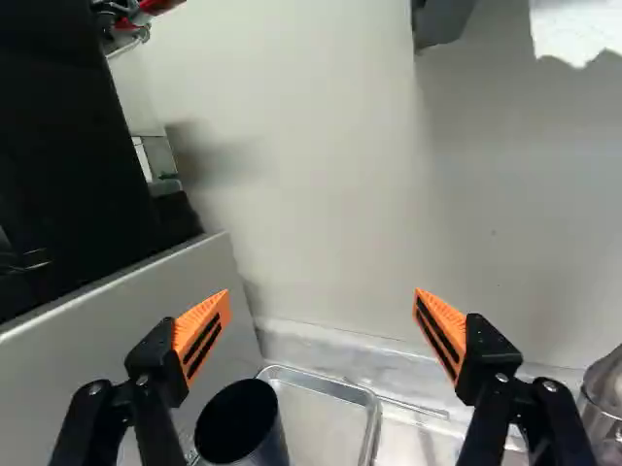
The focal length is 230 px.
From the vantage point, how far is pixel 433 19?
194 mm

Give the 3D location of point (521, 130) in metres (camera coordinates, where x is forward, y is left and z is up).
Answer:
(0.254, -0.224, 0.124)

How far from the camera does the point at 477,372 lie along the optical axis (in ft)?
0.36

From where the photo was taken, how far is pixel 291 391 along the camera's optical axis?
44.9cm

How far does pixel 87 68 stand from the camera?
231mm

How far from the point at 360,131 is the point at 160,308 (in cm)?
34.1

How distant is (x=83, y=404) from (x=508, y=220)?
39.9 cm

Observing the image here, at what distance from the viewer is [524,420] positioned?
104 mm

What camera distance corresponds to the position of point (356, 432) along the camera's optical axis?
14.40 inches

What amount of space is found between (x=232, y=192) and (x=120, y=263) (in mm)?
218

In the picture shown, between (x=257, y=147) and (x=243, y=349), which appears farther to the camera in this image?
(x=243, y=349)

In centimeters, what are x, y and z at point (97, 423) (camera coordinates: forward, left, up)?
(8.8, 8.8, -7.2)

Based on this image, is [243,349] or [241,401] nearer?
[241,401]

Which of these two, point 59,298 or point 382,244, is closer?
point 59,298

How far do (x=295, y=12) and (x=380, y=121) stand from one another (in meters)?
0.18

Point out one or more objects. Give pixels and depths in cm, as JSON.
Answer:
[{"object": "tray", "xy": [326, 422], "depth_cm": 38.9}, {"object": "cup", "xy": [241, 426], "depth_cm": 29.5}]

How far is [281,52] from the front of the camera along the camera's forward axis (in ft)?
1.04

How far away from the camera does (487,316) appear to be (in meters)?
0.34
